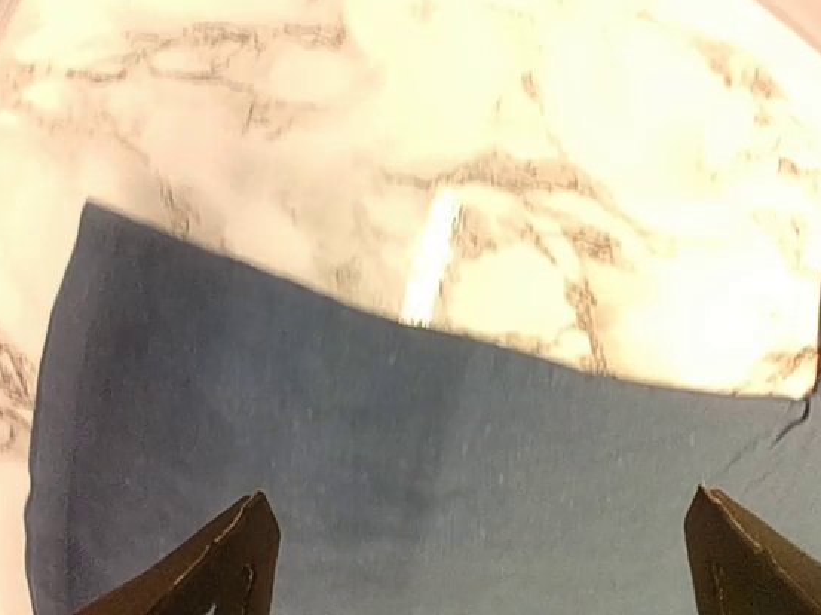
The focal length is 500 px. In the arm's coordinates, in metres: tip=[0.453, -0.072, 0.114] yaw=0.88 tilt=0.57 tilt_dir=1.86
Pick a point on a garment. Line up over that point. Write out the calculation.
Garment: at (443, 474)
Where the gripper would land: (393, 411)
Gap right in the picture ~ 0.020 m
Gap up in the picture ~ -0.030 m
Picture right, in the arm's axes = (cos(yaw), sin(yaw)) = (cos(0.88), sin(0.88)) = (0.637, 0.771)
Picture up, in the arm's axes = (-sin(yaw), cos(yaw)) = (-0.771, 0.637)
Move = gap right * picture right + gap up * picture up = 0.020 * (0.637, 0.771) + (-0.030) * (-0.771, 0.637) = (0.036, -0.004) m
Target = tip + move = (0.453, -0.072) + (0.036, -0.004) = (0.489, -0.076) m
Distance to move = sqrt(0.036**2 + (-0.004)**2) = 0.036 m
Lined up already (within 0.02 m)? 0.036 >= 0.02, so no
